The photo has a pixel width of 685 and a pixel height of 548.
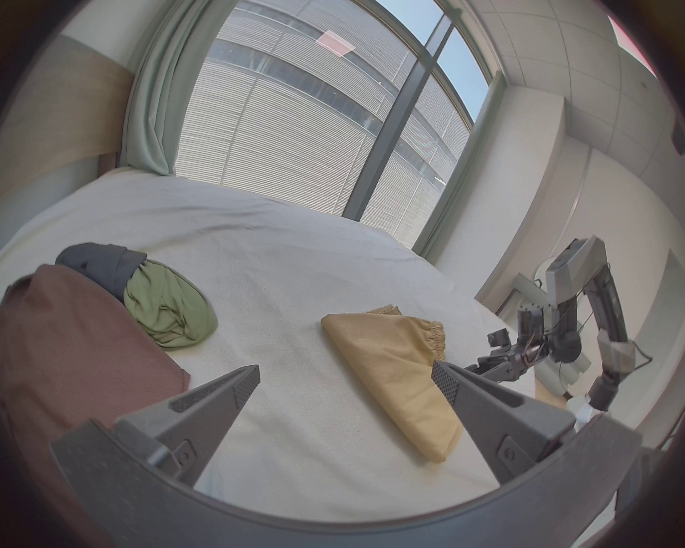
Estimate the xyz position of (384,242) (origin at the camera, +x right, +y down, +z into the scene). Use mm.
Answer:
(283, -216, 1209)

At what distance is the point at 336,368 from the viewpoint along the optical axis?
24.5cm

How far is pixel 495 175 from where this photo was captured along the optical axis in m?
1.42

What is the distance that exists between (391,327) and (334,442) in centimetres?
20.5

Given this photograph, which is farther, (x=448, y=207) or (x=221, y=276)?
(x=448, y=207)

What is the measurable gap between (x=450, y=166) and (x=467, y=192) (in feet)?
1.11

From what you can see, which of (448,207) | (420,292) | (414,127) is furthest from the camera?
(448,207)

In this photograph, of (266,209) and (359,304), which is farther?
(266,209)

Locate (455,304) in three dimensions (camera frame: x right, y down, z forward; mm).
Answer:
(480, 128, 702)

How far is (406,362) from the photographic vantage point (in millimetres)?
249

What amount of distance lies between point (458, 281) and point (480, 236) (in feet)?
1.74

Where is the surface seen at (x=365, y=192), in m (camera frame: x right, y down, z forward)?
(0.185, -0.647, 1.379)

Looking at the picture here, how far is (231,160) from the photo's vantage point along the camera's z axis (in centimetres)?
87.4

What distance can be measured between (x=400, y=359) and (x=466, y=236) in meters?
1.99

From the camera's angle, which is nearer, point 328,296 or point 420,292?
point 328,296

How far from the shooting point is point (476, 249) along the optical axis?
164.7 centimetres

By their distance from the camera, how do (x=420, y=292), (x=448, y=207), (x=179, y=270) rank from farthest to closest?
(x=448, y=207) > (x=420, y=292) > (x=179, y=270)

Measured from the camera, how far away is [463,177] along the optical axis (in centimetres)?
161.0

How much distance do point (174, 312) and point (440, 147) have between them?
7.171ft

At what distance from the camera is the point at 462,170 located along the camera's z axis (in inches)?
61.01

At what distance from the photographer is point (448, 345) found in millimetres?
406

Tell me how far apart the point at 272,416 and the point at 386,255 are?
82.0cm

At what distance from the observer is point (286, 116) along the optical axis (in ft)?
2.89
